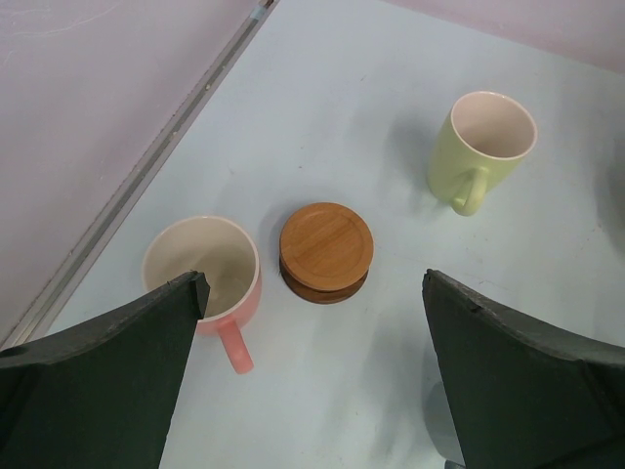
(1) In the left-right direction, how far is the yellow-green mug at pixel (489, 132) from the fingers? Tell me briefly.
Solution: 181 mm right, roughly.
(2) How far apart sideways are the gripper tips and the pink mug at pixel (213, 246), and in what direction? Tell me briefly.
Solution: Something like 83 mm left.
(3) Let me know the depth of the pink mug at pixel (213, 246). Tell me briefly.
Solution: 316 mm, roughly.
